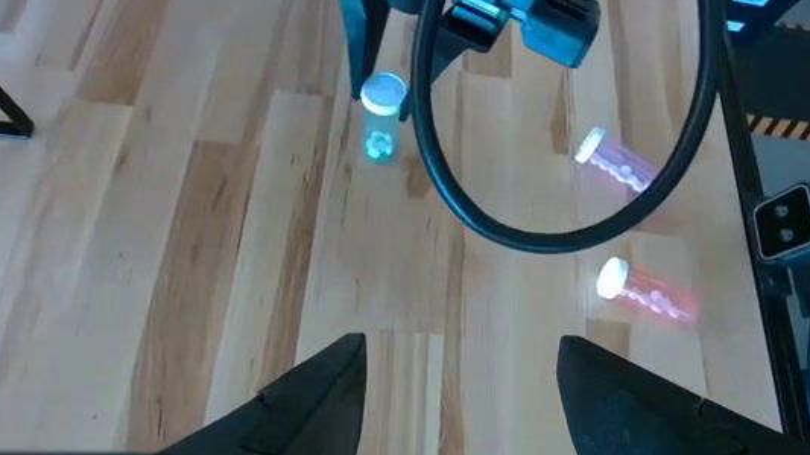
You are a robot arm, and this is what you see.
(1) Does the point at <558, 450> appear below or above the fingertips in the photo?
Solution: Below.
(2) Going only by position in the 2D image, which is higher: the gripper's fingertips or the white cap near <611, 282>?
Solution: The white cap near <611, 282>.
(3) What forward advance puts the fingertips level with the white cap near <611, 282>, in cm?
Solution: Approx. 21.0 cm.
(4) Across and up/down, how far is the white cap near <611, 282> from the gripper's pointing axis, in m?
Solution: Right 0.112 m, down 0.062 m.
